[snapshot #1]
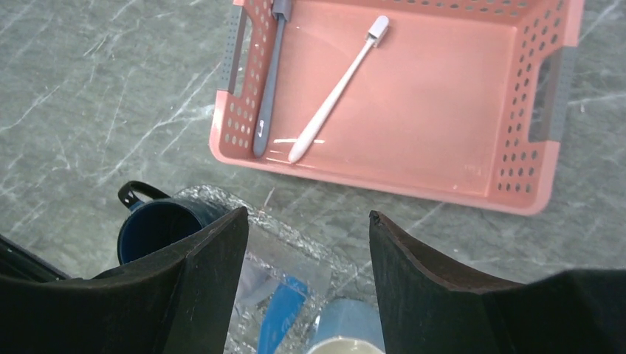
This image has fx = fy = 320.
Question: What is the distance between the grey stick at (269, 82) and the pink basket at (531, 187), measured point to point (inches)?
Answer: Around 11.0 inches.

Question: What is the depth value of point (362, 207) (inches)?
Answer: Somewhere near 14.2 inches.

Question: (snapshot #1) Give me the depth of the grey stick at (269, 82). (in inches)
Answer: I'd say 14.3 inches.

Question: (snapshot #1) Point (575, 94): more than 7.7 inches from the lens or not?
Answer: yes

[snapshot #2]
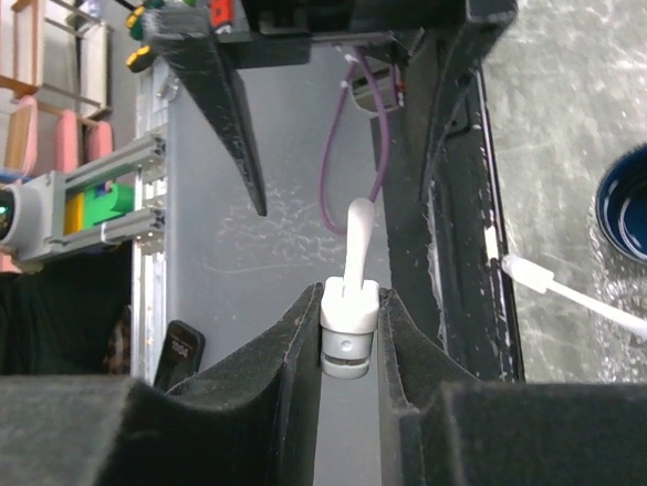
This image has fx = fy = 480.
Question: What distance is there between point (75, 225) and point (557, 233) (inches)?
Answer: Close to 32.9 inches.

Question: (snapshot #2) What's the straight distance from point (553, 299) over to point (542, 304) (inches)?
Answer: Close to 0.4 inches.

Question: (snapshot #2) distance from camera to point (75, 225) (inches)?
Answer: Around 36.3 inches.

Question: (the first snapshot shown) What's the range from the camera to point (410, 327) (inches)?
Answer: Close to 3.2 inches.

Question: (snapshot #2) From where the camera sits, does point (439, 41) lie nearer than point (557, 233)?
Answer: yes

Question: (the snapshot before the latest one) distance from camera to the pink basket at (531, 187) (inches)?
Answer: Roughly 10.7 inches.

